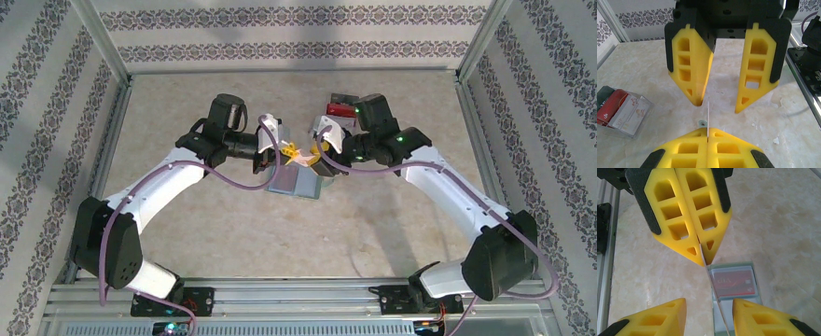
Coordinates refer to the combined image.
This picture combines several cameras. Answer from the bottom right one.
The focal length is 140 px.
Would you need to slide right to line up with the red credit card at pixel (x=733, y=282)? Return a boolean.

True

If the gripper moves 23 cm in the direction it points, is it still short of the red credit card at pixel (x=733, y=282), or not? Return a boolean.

False

